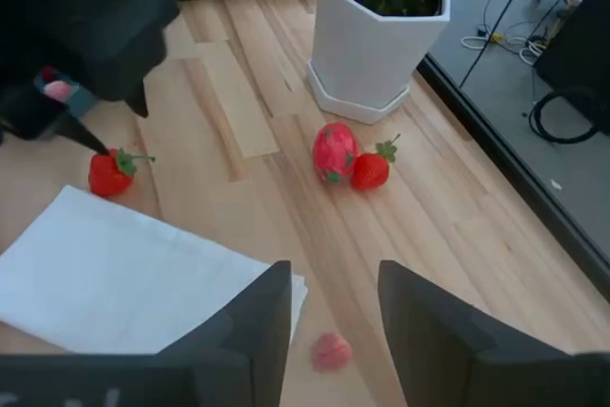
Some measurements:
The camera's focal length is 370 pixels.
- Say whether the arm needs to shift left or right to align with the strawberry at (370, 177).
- Right
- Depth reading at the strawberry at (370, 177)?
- 38.1 centimetres
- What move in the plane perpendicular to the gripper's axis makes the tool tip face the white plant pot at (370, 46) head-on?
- 5.3 centimetres right and 7.6 centimetres up
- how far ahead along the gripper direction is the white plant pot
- 30.4 centimetres
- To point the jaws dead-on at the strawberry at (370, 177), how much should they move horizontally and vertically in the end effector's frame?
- 5.5 centimetres right and 4.8 centimetres down
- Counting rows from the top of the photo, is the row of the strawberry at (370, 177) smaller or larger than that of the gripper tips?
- Smaller
